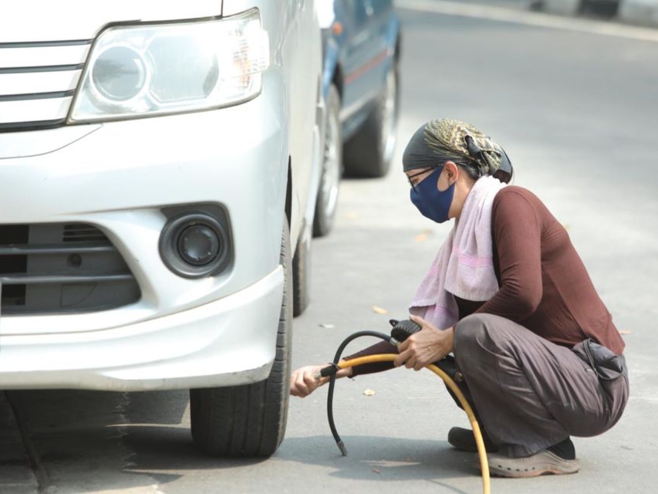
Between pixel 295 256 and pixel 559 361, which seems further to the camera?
pixel 295 256

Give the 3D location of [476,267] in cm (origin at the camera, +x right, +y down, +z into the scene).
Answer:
(40, 6, 728)

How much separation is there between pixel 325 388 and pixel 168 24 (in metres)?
2.90

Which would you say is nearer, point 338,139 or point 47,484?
point 47,484

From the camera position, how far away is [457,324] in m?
7.15

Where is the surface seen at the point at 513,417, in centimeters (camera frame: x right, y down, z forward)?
(51, 47, 737)

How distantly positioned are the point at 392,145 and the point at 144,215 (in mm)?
12314

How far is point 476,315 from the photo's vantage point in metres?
7.10

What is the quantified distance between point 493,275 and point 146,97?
48.4 inches

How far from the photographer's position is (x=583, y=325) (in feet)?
24.2

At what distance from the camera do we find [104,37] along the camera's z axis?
653cm

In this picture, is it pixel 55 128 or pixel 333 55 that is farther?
pixel 333 55

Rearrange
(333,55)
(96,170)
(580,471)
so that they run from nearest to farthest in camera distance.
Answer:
(96,170) → (580,471) → (333,55)

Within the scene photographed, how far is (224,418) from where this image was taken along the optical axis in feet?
24.1

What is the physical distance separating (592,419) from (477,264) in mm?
522

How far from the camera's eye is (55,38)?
21.1 feet

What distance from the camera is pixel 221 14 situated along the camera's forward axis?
6700 millimetres

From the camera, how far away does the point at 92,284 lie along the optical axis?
657 centimetres

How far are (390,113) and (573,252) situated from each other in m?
11.1

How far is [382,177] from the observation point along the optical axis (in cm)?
1858

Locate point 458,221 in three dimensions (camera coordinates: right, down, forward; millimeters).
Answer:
(358, -69, 7420)

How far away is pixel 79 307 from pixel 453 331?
43.9 inches

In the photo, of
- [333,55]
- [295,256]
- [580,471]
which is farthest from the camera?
[333,55]
